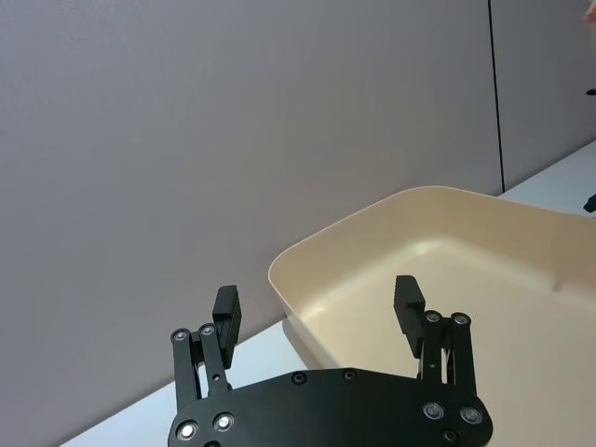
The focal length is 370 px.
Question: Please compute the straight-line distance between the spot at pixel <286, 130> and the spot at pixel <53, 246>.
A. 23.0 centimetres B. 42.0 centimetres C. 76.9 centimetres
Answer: A

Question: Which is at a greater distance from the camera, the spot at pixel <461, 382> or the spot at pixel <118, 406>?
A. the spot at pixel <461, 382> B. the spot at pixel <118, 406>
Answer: B

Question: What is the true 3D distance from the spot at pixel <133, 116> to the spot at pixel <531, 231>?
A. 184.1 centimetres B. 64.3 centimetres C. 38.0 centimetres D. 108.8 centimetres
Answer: C

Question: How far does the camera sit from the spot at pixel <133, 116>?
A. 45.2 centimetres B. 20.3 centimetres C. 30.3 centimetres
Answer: C

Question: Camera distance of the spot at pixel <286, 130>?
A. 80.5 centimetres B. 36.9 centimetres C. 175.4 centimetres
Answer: B

